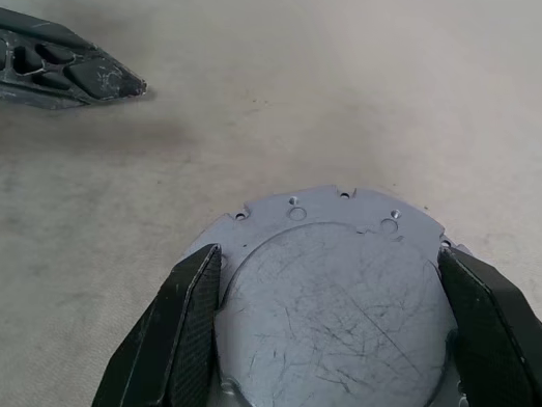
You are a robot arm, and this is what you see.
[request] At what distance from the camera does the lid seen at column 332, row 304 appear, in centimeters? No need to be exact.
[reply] It's 10 centimeters away.
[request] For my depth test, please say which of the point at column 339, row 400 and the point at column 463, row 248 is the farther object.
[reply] Probably the point at column 463, row 248.
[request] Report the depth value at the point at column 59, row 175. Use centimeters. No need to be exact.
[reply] The point at column 59, row 175 sits about 16 centimeters away.
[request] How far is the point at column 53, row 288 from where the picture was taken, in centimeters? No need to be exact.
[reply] Its depth is about 13 centimeters.
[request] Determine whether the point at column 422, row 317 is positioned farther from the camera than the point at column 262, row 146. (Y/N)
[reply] N
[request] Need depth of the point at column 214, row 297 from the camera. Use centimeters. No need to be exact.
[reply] Around 10 centimeters.
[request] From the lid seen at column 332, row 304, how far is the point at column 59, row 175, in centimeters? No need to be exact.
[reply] 12 centimeters or so.
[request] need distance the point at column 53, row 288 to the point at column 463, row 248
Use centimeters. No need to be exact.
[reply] The distance is about 13 centimeters.
